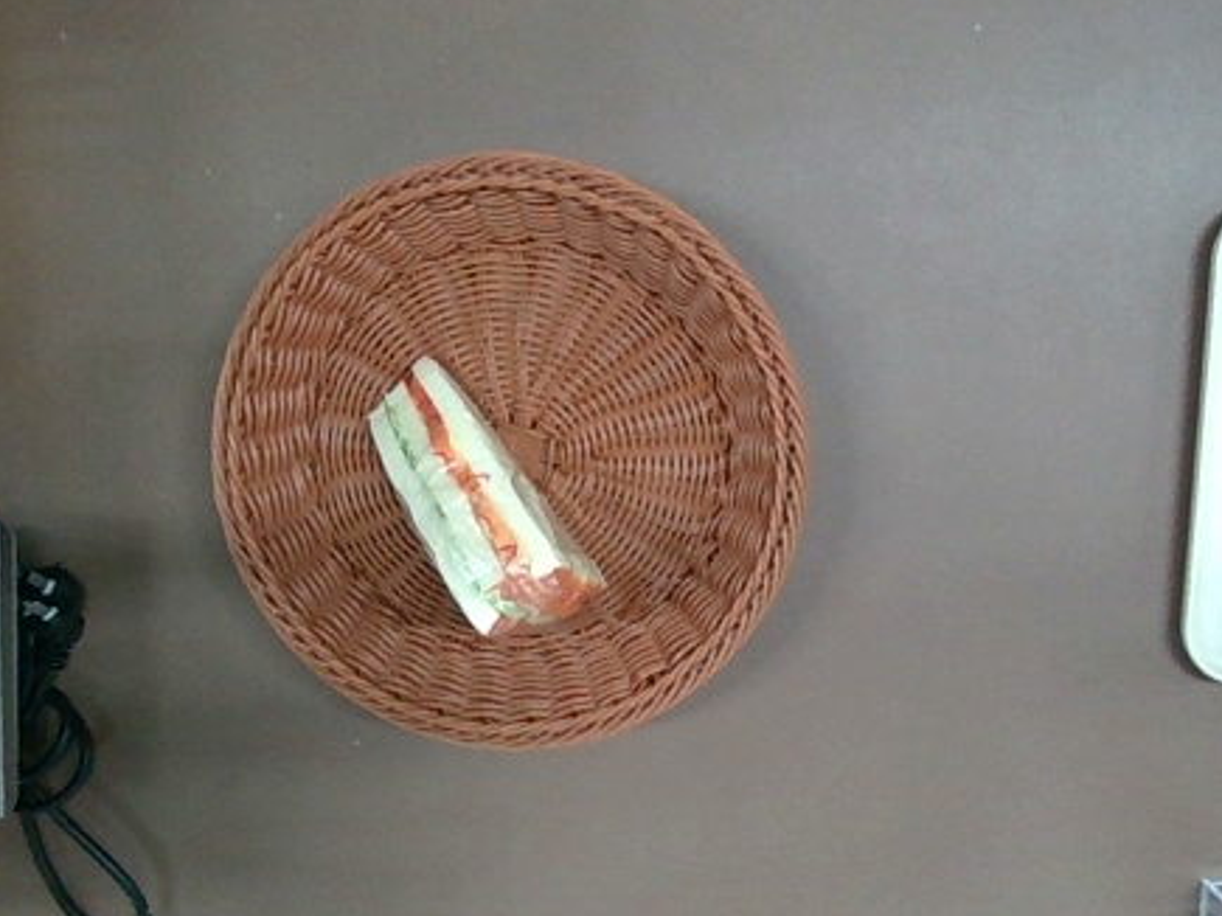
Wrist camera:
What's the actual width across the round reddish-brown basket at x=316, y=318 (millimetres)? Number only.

294

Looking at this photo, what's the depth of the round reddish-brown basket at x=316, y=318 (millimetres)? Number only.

547

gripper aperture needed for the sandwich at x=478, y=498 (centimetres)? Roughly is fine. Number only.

6

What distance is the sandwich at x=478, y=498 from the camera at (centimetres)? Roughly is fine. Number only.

50

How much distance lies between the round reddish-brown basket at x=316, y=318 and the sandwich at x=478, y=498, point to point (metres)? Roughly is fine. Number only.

0.14

